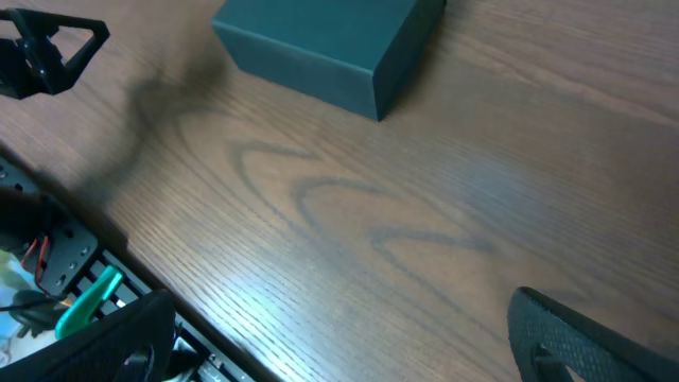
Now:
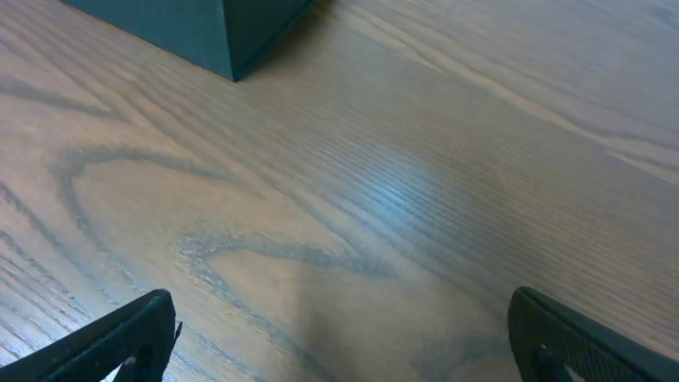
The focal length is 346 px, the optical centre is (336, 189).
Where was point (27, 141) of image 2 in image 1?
[274, 178]
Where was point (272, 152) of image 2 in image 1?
[409, 171]
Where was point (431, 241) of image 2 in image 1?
[522, 227]
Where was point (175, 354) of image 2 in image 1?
[371, 292]
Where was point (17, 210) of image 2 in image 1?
[280, 218]
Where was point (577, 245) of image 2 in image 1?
[649, 226]
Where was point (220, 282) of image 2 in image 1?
[389, 255]
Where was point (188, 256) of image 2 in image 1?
[370, 240]
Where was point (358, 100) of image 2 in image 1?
[466, 123]
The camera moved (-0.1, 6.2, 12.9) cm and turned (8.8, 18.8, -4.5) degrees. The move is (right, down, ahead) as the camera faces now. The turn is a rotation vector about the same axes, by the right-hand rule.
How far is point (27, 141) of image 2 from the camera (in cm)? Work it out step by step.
In image 1: (274, 178)
Lens distortion: small
With the camera's turn undone = (274, 178) rotated by (-8.8, -18.8, 4.5) degrees = (143, 223)
Disparity in x = 143 - 27 = 116 px
Pixels from centre = 143 - 336 = -193 px
Depth = (focal length · move right - pixels from centre · move ahead) / disparity = (346 · (-0.1) - (-193) · 12.9) / 116 = (-34.6 - (-2489.7)) / 116 = 2455.1 / 116 = 21.2 cm
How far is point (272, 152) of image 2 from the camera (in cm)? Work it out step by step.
In image 1: (409, 171)
Lens distortion: small
With the camera's turn undone = (409, 171) rotated by (-8.8, -18.8, 4.5) degrees = (293, 226)
Disparity in y = 226 - 152 = 74 px
Pixels from centre = 226 - 189 = 37 px
Depth = (focal length · move down - pixels from centre · move ahead) / disparity = (346 · 6.2 - 37 · 12.9) / 74 = (2145.2 - 477.3) / 74 = 1667.9 / 74 = 22.5 cm
